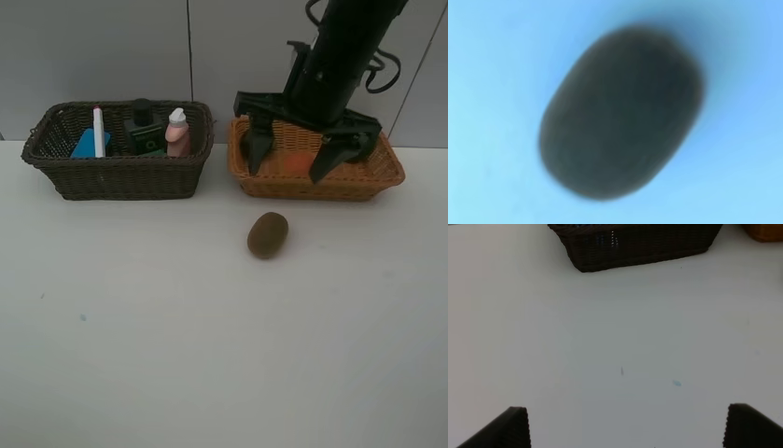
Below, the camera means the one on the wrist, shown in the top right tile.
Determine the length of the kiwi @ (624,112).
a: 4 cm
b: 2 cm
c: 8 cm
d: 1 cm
c: 8 cm
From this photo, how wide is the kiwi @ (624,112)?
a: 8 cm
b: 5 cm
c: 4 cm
b: 5 cm
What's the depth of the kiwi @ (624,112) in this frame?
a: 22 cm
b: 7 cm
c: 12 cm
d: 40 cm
a: 22 cm
